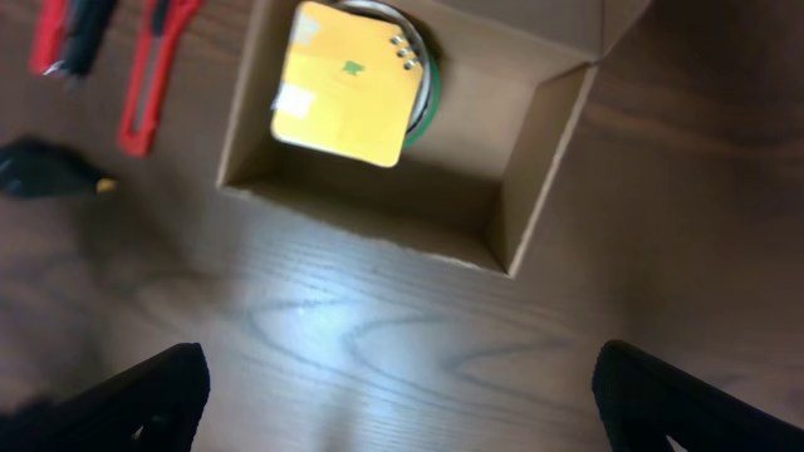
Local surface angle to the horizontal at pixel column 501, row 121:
0°
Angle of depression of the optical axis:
78°
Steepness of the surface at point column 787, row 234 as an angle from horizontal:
0°
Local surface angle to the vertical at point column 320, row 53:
83°
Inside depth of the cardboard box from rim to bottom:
100 millimeters
